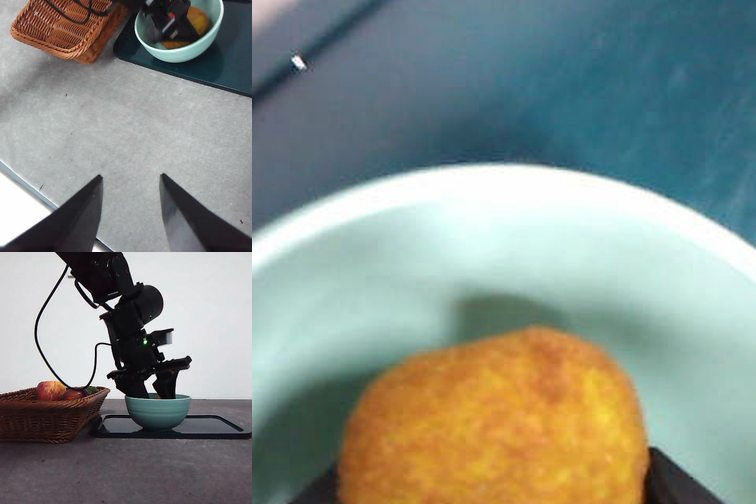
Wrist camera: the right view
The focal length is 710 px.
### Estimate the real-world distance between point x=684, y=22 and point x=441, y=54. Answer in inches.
2.3 inches.

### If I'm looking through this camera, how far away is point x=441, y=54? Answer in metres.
0.166 metres.

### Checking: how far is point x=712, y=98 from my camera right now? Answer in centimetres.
17.1 centimetres.

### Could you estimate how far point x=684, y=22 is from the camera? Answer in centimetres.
17.4 centimetres.

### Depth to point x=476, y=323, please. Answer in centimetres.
14.6 centimetres.

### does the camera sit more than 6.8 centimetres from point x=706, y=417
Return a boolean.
True

